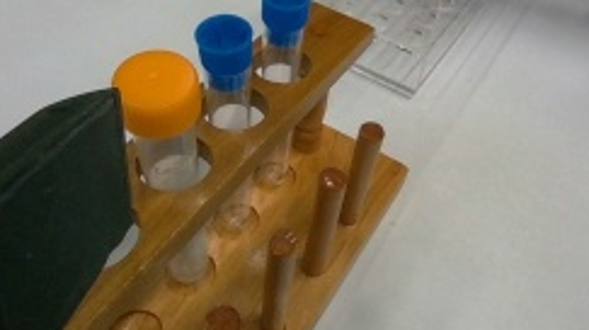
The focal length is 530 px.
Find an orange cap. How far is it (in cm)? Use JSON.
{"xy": [156, 76], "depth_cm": 12.8}
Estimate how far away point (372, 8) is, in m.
0.321
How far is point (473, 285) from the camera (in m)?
0.235
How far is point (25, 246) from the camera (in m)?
0.062
